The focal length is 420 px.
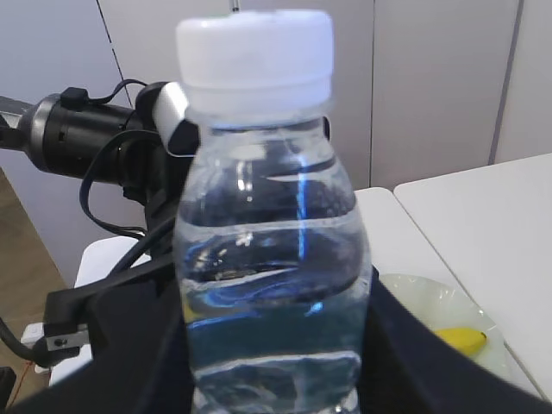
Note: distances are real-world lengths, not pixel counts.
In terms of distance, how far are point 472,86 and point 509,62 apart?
0.432 feet

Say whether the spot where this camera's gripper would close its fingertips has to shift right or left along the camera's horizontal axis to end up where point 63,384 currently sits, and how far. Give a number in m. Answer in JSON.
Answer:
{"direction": "left", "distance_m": 0.033}

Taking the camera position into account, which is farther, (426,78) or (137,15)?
(426,78)

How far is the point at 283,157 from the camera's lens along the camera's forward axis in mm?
84

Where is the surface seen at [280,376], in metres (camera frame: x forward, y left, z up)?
(0.090, -0.001, -0.039)

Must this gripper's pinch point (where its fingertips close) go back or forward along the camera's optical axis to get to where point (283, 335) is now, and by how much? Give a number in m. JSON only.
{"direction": "back", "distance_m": 0.035}

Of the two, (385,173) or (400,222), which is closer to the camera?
(400,222)

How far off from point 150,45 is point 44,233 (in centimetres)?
86.8

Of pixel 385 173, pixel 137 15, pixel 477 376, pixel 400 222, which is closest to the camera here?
pixel 477 376

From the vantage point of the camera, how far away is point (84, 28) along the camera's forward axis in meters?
1.176

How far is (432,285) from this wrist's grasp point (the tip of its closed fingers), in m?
0.545

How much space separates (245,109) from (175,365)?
5.0 cm

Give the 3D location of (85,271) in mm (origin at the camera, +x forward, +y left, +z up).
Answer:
(784, 354, -148)

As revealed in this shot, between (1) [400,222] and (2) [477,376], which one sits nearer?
(2) [477,376]

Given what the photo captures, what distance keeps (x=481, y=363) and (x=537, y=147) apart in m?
1.105

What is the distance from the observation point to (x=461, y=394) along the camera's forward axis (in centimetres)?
6.3

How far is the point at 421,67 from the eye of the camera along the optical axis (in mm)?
1399

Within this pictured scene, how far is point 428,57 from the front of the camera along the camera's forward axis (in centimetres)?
137.9

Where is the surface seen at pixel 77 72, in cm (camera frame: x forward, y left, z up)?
(123.8, 58.3, 34.5)

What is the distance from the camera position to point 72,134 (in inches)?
14.13

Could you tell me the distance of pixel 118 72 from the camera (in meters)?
1.250

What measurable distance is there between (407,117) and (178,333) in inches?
59.85

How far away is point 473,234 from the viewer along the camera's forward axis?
29.68 inches

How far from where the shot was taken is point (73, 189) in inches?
59.50

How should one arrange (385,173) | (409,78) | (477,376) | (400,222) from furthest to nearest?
(385,173) → (409,78) → (400,222) → (477,376)

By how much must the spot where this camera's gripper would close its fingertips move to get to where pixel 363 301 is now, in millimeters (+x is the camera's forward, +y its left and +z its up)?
(-29, -20, 2)

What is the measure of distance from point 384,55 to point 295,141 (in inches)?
54.85
